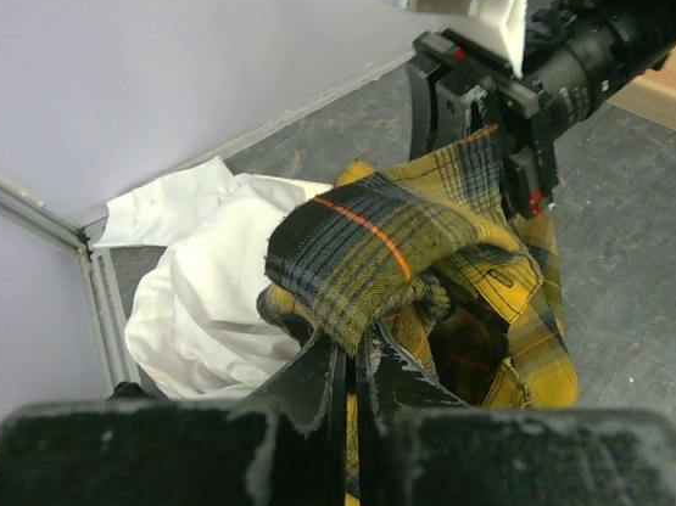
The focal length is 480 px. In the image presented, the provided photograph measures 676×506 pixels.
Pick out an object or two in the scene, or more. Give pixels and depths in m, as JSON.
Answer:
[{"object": "plain white garment", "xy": [206, 305], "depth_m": 0.529}, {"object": "shirt", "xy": [390, 246], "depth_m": 0.118}]

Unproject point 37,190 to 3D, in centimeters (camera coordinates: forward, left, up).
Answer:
(73.2, 45.4, 9.5)

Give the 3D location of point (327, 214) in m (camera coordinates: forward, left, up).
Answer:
(0.124, 0.003, 0.010)

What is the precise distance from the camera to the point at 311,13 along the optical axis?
66.0cm

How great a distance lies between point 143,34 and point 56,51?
10.1cm

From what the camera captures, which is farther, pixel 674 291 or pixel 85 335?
pixel 85 335

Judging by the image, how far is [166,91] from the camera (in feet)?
2.22

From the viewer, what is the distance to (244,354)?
1.632 ft

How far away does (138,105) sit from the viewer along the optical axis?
67.8cm

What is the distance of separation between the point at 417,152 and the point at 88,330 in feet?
2.24

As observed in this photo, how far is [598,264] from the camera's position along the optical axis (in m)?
0.57

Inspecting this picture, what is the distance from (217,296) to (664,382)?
498 millimetres

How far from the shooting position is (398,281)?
4.48 inches

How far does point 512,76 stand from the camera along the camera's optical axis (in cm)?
20.8

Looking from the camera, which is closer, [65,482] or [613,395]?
[65,482]

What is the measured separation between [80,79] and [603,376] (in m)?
0.73

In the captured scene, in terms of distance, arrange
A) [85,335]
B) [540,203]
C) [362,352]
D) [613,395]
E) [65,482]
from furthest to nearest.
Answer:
[85,335], [613,395], [540,203], [362,352], [65,482]

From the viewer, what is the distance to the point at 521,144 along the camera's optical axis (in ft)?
0.77
